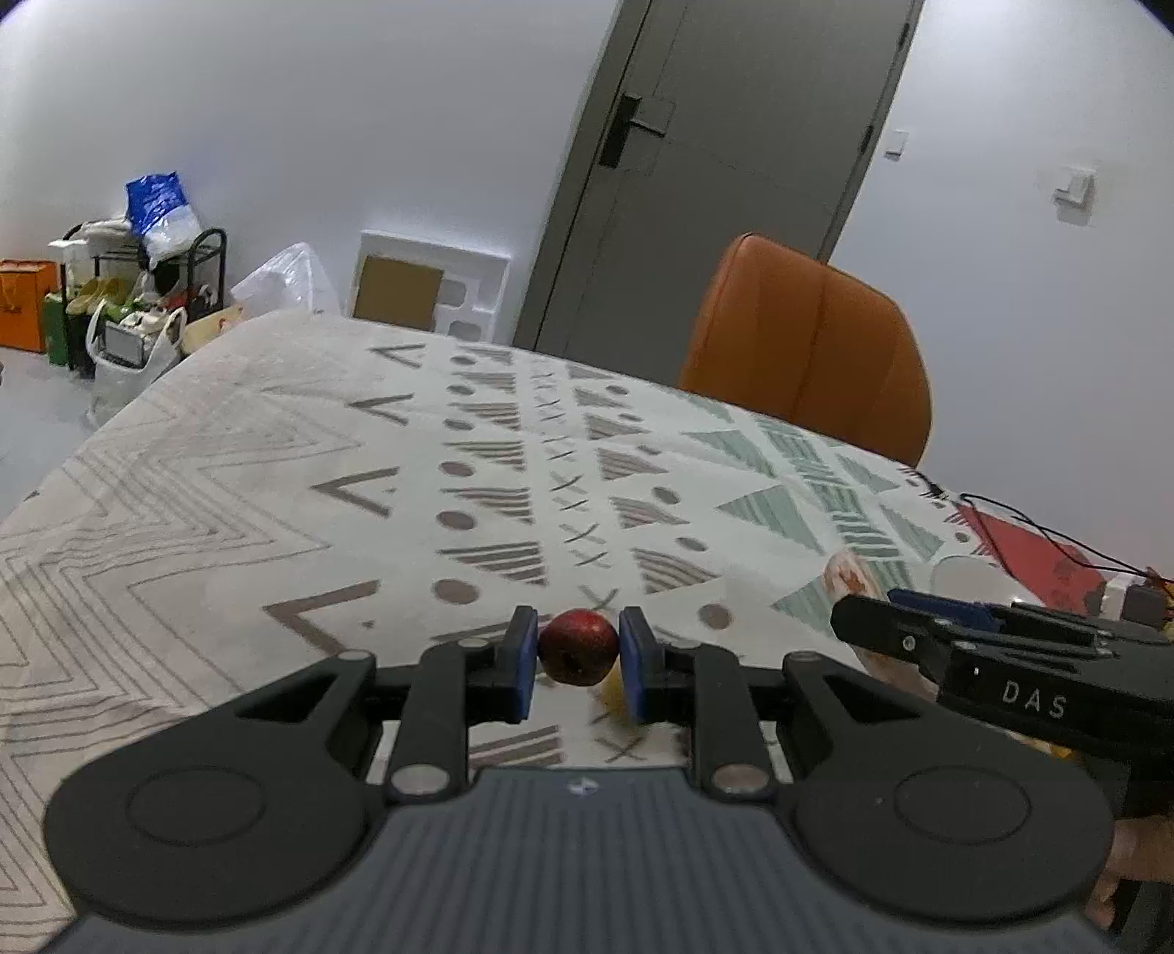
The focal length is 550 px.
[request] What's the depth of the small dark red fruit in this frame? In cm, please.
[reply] 13
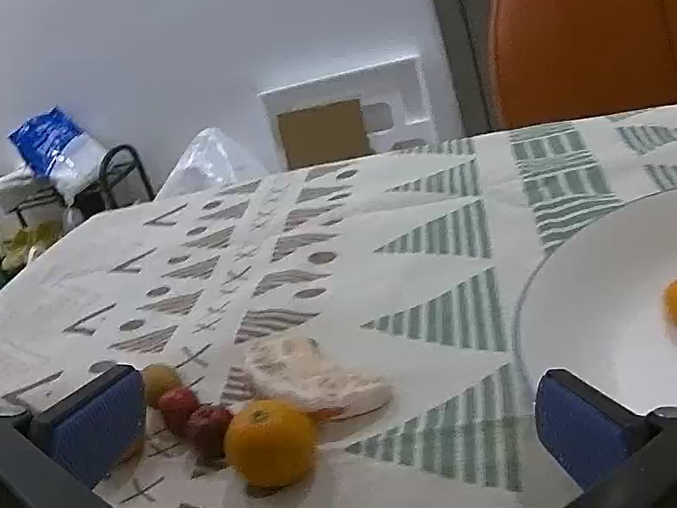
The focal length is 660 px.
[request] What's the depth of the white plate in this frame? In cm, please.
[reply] 25
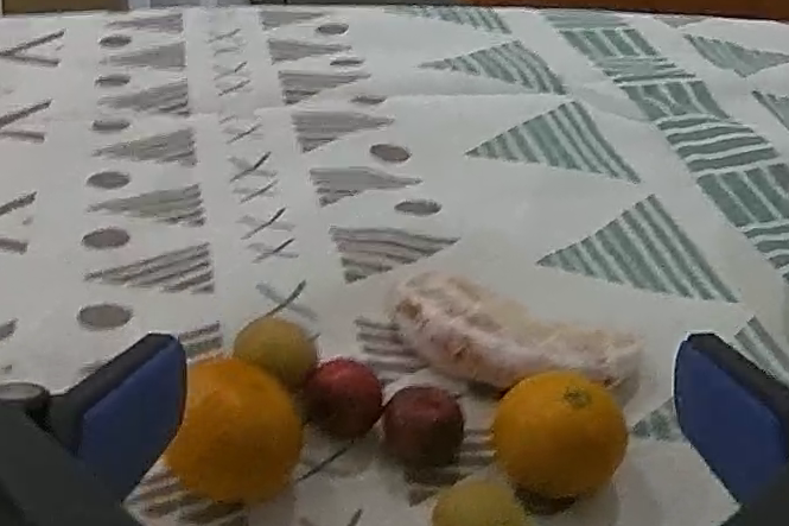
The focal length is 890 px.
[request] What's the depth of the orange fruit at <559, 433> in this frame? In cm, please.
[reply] 23
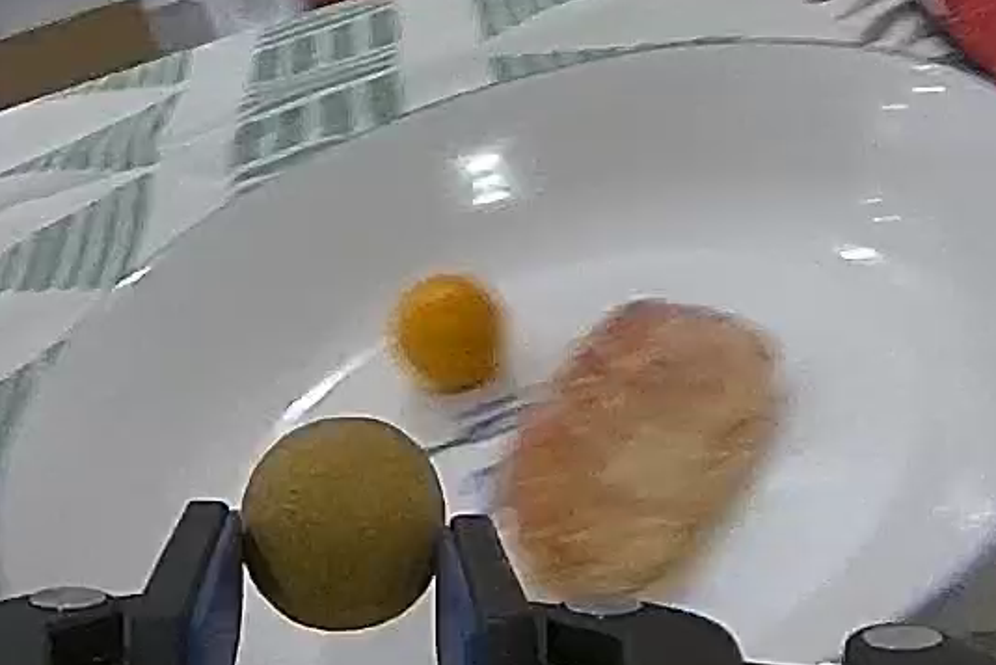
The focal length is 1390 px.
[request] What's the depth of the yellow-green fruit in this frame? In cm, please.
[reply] 13
